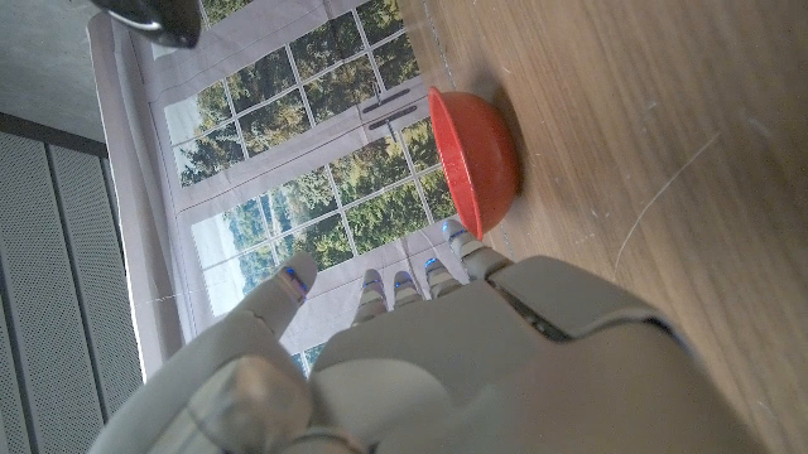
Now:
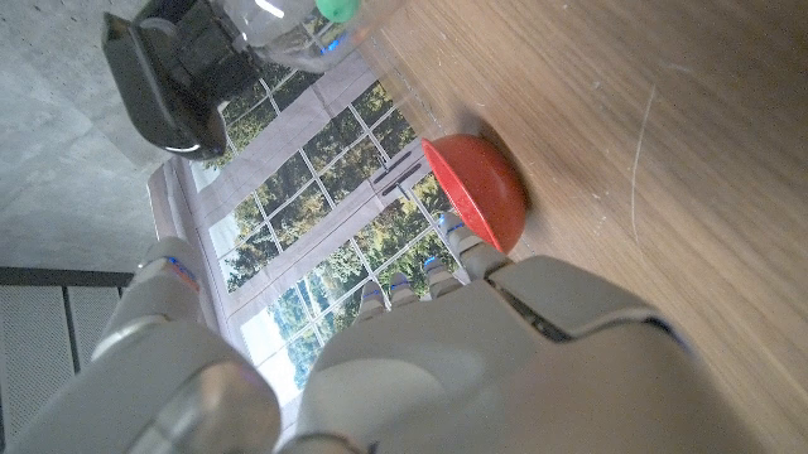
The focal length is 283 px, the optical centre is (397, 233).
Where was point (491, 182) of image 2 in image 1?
[492, 160]
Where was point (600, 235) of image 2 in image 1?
[581, 248]
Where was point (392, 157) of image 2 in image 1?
[388, 88]
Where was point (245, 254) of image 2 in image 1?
[205, 148]
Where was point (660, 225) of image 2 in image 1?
[648, 264]
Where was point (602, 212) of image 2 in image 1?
[593, 230]
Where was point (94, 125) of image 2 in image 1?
out of view
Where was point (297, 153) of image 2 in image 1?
[282, 49]
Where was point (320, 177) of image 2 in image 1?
[303, 86]
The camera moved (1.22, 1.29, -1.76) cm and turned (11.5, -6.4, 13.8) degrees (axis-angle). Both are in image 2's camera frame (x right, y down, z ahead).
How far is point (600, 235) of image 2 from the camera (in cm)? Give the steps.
Match in image 1: (581, 248)
Lens distortion: small
Corrected for the turn = (581, 248) rotated by (-11.5, 6.4, -13.8) degrees = (638, 256)
Shift in x = 638 - 600 = 38 px
Pixels from centre = 638 - 397 = 241 px
Depth = (focal length × move right - pixels from centre × move ahead) / shift = (283 × 1.22 - 241 × (-1.76)) / 38 = (345.26 - (-424.16)) / 38 = 769.42 / 38 = 20.2 cm
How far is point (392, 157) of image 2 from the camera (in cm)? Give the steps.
Match in image 1: (388, 88)
Lens distortion: small, but non-square pixels can throw off triangulation
Depth ≈ 77.9 cm
